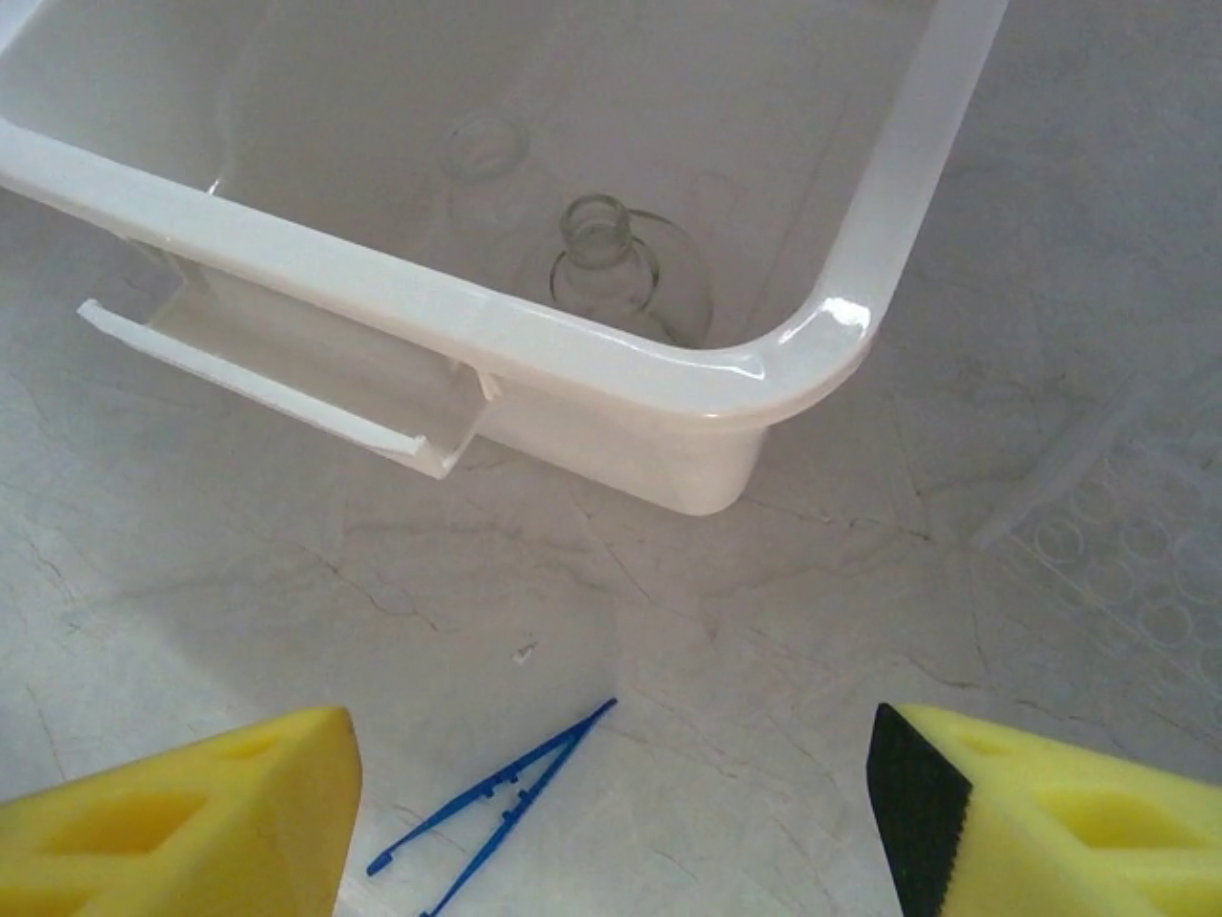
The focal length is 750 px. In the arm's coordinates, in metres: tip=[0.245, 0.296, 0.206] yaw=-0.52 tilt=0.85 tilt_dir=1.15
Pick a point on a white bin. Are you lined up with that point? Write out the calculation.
White bin: at (249, 138)
Spot straight below the gripper: (675, 759)
Error right in the image ≈ -0.134 m
Error up in the image ≈ 0.201 m
Image right, in the arm's axes = (cos(yaw), sin(yaw)) = (cos(-0.52), sin(-0.52)) = (0.868, -0.497)
Image up, in the arm's axes = (-sin(yaw), cos(yaw)) = (0.497, 0.868)
Move = error right × image right + error up × image up = -0.134 × (0.868, -0.497) + 0.201 × (0.497, 0.868) = (-0.016, 0.241) m
Goal = tip + move = (0.245, 0.296) + (-0.016, 0.241) = (0.229, 0.537) m
Distance to move = √((-0.016)² + 0.241²) = 0.242 m
Lined up (within 0.02 m)? 0.242 ≥ 0.02, so no
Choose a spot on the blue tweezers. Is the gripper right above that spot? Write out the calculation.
Blue tweezers: at (579, 730)
Spot straight below the gripper: (675, 759)
Error right in the image ≈ -0.035 m
Error up in the image ≈ 0.010 m
Image right, in the arm's axes = (cos(yaw), sin(yaw)) = (cos(-0.52), sin(-0.52)) = (0.868, -0.497)
Image up, in the arm's axes = (-sin(yaw), cos(yaw)) = (0.497, 0.868)
Move = error right × image right + error up × image up = -0.035 × (0.868, -0.497) + 0.010 × (0.497, 0.868) = (-0.025, 0.026) m
Goal = tip + move = (0.245, 0.296) + (-0.025, 0.026) = (0.220, 0.322) m
Distance to move = √((-0.025)² + 0.026²) = 0.036 m
Lined up (within 0.02 m)? 0.036 ≥ 0.02, so no
